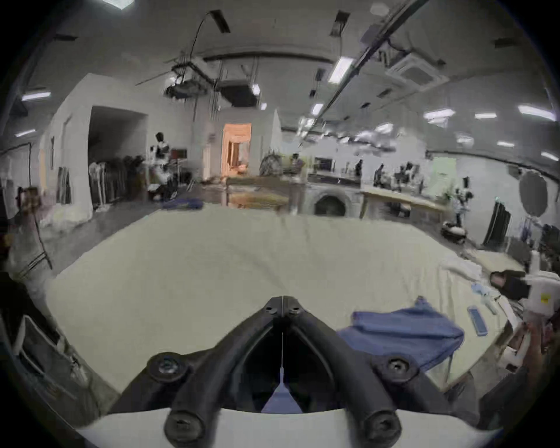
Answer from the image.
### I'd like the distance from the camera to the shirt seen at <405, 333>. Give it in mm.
Roughly 291mm.

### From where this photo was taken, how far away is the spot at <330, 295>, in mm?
Around 442mm.

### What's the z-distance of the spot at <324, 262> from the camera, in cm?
I'd estimate 60cm.

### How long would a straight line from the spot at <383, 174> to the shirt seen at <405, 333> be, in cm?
Somewhere around 711cm.

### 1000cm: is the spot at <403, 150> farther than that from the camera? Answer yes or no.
no

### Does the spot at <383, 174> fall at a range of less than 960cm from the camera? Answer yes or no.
yes

